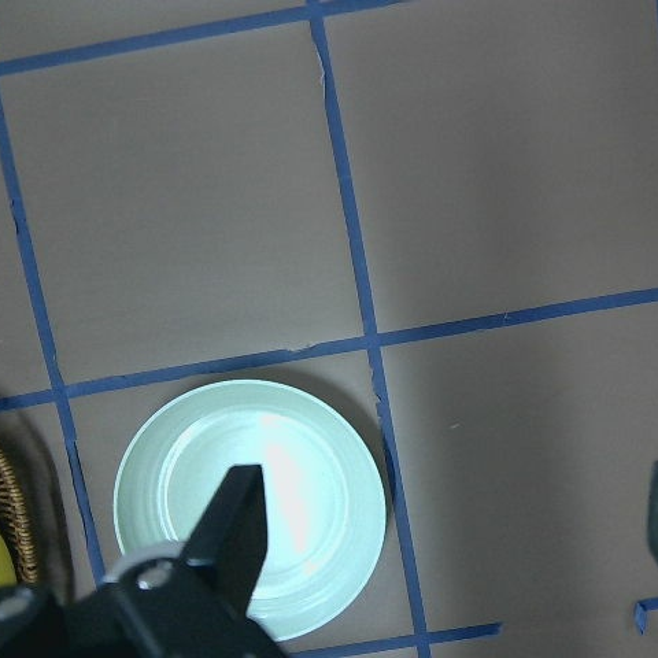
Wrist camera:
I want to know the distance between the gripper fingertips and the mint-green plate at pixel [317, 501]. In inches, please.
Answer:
13.6in
